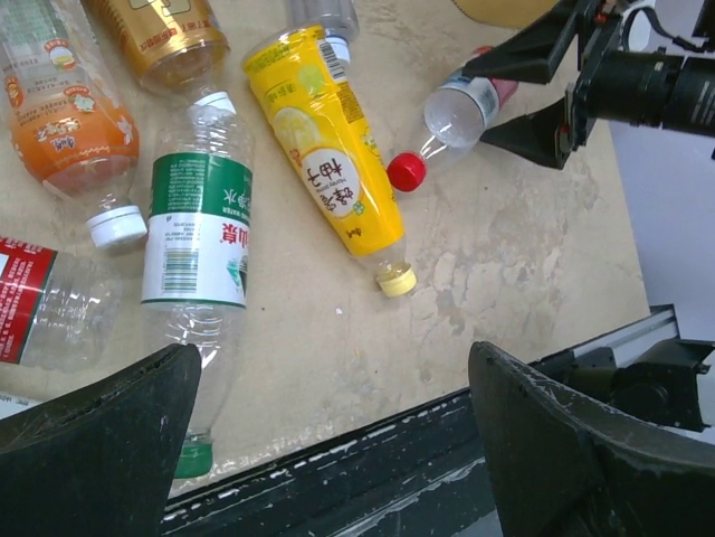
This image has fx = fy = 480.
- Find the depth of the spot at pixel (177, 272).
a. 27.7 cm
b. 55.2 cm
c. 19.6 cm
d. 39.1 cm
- a. 27.7 cm
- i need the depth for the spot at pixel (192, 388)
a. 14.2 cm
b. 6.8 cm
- a. 14.2 cm
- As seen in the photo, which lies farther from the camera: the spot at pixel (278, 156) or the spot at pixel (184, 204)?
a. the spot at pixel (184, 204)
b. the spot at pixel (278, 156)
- b. the spot at pixel (278, 156)
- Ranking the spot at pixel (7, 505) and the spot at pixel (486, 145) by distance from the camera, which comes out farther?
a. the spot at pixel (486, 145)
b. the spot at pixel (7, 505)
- a. the spot at pixel (486, 145)
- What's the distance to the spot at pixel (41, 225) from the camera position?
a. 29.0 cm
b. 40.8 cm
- a. 29.0 cm
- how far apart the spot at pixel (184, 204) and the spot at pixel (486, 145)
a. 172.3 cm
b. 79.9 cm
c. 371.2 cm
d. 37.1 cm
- d. 37.1 cm
